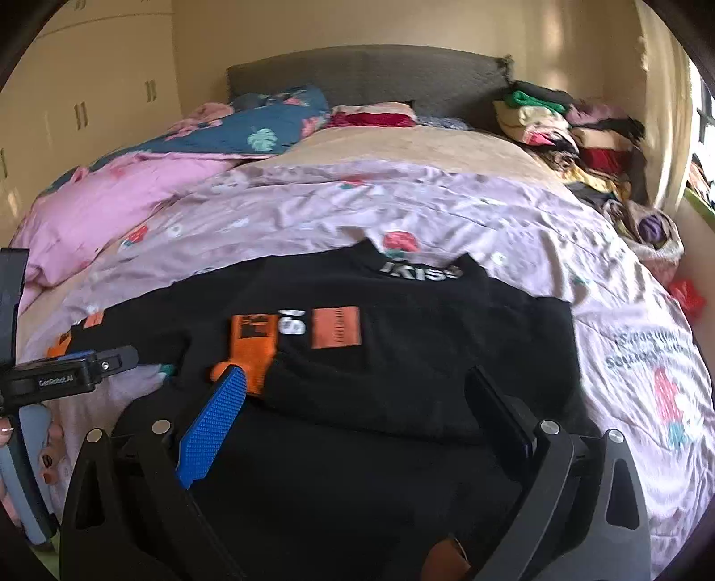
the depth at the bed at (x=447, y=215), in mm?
455 millimeters
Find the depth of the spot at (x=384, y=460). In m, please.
0.165 meters
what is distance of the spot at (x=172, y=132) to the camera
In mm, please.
716 millimeters
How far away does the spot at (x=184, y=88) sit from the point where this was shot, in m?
1.699 meters
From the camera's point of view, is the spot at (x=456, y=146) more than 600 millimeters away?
Yes
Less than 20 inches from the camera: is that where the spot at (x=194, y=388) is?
Yes
